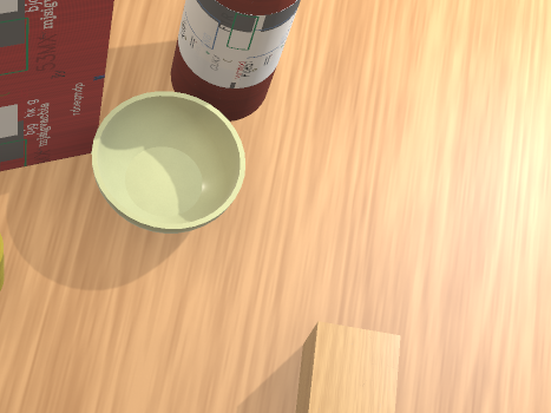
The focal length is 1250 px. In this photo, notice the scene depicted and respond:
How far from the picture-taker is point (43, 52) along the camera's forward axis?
609 millimetres

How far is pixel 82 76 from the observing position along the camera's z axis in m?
0.642

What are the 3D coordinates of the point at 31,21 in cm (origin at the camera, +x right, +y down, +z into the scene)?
(-11.2, -8.5, 58.2)

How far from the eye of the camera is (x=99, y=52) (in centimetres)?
62.6

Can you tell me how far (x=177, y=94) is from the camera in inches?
28.14

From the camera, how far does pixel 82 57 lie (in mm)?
625

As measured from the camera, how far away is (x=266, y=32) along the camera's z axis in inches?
26.24

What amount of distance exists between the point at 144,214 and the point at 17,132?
0.085 metres

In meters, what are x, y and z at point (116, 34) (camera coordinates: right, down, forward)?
(-0.096, -0.104, 0.762)

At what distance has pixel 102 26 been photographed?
23.81 inches

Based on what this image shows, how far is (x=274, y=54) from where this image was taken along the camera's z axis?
69.9 centimetres
